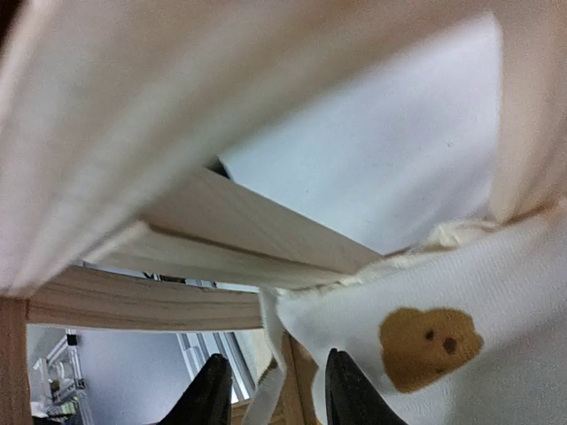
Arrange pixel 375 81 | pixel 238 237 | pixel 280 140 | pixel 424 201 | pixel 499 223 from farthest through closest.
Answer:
pixel 280 140, pixel 375 81, pixel 424 201, pixel 499 223, pixel 238 237

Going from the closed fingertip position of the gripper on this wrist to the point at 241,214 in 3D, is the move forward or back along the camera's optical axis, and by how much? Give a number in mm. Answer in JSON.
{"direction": "back", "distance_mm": 22}

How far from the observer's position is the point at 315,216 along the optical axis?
0.339 meters

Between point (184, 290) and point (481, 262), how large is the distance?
135mm

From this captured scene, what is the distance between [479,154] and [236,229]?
28.1 centimetres

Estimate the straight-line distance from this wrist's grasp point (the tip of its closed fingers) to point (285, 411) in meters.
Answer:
0.107

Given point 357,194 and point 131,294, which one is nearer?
point 131,294

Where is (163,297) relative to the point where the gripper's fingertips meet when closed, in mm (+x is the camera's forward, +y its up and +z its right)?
(43, 10, -56)

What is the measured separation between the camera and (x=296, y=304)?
0.393 ft

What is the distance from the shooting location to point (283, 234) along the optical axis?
0.273 feet

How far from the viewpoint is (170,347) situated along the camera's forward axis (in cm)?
40.5

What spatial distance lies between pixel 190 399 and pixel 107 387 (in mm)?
616

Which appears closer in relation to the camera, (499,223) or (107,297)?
(499,223)

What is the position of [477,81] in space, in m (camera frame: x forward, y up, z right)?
(0.262, 0.145, 0.219)

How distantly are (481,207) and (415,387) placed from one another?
0.219 m

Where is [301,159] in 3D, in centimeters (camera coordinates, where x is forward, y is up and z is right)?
(37.1, 6.6, 3.0)

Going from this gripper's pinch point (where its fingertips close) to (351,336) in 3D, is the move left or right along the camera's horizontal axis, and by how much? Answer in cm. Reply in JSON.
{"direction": "right", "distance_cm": 2.6}

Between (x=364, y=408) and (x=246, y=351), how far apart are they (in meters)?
0.312

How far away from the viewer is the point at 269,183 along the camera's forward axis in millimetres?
391

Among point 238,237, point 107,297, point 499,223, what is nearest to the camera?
point 238,237

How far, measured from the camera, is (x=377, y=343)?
0.095 meters

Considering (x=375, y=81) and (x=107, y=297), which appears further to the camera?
(x=375, y=81)

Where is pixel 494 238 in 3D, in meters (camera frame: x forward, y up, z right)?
(0.087, -0.009, 0.075)

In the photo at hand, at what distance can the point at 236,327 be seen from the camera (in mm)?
171

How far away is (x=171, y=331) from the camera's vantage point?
134 millimetres

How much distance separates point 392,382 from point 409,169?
24.5 cm

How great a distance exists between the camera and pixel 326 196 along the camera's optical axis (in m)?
0.337
